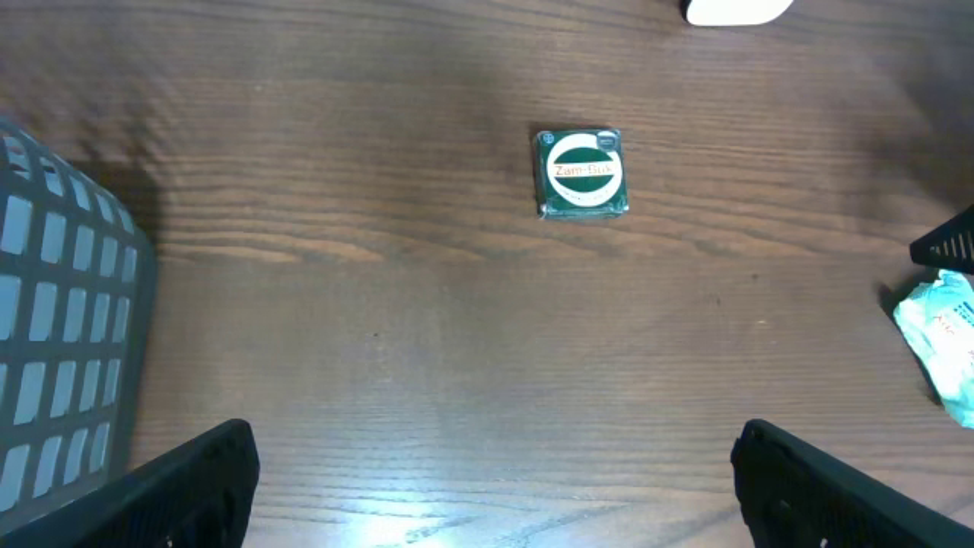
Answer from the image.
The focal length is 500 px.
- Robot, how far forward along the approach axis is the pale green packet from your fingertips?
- Still 24.6 cm.
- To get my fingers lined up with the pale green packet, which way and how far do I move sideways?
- Roughly 33.2 cm right.
